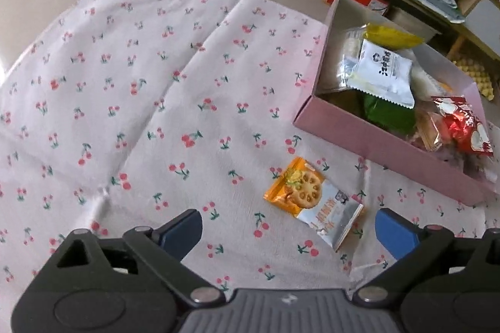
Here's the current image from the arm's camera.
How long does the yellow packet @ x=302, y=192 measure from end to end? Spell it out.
seven centimetres
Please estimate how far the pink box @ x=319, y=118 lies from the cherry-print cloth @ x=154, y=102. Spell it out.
fourteen centimetres
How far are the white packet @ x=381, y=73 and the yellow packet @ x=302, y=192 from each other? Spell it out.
thirteen centimetres
